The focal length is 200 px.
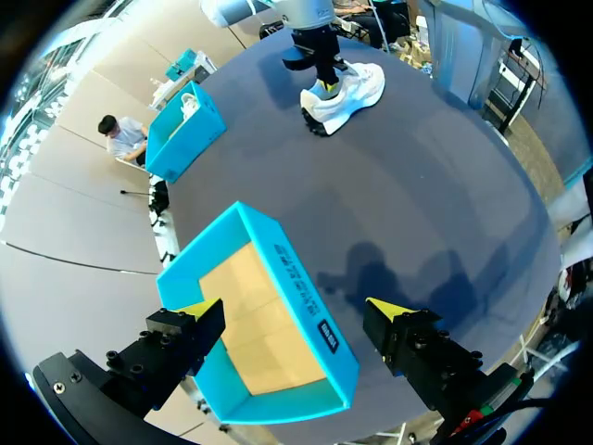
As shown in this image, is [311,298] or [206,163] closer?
[311,298]

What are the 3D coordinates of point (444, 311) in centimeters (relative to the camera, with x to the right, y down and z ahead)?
(28.9, 16.2, 27.2)

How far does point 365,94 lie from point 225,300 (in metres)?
0.621

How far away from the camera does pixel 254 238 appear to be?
0.942 feet

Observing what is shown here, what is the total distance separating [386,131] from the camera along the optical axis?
389 millimetres

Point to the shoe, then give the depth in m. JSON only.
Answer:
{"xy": [347, 93], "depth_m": 0.362}

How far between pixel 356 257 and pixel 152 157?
2.574ft

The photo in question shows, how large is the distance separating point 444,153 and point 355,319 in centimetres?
41.1

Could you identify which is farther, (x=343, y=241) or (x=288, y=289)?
(x=343, y=241)

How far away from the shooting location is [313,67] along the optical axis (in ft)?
1.737

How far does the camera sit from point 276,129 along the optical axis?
1.665 ft

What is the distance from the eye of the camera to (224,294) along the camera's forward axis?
17.57 inches

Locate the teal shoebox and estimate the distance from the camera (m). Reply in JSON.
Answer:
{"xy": [306, 307], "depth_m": 0.285}

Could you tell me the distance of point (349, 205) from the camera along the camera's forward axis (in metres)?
0.389

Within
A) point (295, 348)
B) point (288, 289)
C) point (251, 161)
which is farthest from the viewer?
point (251, 161)

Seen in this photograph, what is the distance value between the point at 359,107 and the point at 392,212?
0.284 m

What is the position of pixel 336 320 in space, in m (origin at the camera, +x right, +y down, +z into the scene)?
(0.082, 0.183, 0.348)

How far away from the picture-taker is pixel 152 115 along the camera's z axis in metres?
1.867

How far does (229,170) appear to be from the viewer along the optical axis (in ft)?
1.766
